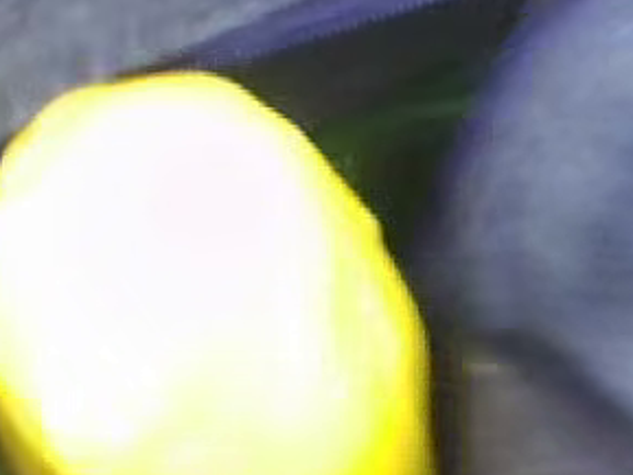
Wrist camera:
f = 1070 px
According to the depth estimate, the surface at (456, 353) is 108mm from the camera.
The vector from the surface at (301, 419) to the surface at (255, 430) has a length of 4mm.
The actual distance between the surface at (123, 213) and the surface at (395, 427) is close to 32mm.
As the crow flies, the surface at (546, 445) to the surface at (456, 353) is 21mm.
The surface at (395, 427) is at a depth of 102mm.
